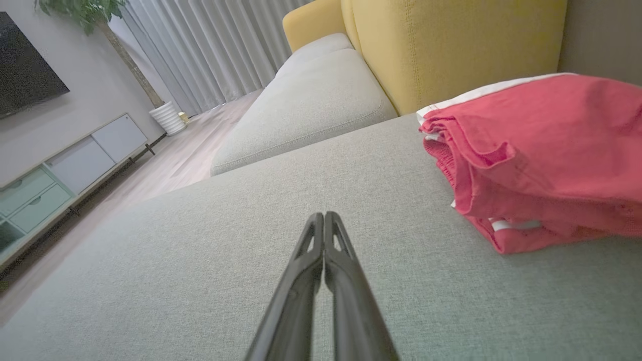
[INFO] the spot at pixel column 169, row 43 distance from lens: 3.36 m
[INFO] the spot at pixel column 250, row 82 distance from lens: 3.66 m
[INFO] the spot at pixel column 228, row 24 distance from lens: 3.21 m
